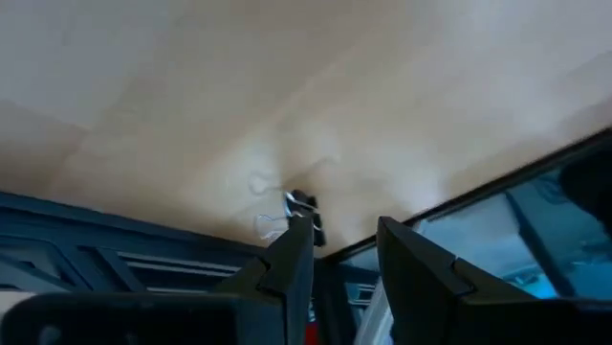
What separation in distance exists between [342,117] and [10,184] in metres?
0.150

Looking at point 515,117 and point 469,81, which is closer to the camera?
point 469,81

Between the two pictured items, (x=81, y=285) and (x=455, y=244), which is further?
(x=455, y=244)

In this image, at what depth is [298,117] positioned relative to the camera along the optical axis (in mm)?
136

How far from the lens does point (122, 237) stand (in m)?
0.171

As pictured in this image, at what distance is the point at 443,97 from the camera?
14.3 centimetres

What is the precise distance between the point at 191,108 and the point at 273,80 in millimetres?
33

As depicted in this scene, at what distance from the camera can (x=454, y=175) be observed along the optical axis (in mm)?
219

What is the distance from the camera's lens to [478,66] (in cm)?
13.1

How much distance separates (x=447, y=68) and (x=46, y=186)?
0.185m

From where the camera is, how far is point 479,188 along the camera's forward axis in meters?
0.249

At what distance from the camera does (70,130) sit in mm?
116

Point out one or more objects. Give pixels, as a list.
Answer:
- black clip [305,213]

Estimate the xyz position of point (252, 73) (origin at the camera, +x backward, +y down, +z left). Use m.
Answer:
(-0.111, -0.037, 0.020)

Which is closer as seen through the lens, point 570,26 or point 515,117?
point 570,26

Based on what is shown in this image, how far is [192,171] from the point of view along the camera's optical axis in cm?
15.3

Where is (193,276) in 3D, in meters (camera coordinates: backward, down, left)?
(-0.208, 0.067, 0.078)

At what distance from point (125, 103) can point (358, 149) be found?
0.355 ft
